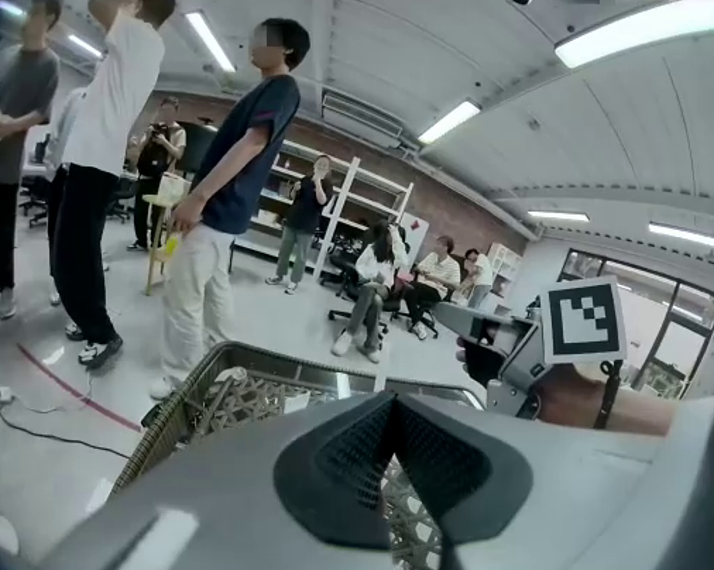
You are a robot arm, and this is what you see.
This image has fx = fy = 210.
How far is point x=487, y=110 from me, looking through this camera? No need to be exact.
1.6 m
I need to know if point x=575, y=360 is closer than 0.04 m to the camera. Write 1 for yes and 0 for no.
0
Would you say point x=401, y=254 sits under 3 m away from the camera? Write 1 for yes and 0 for no.
1
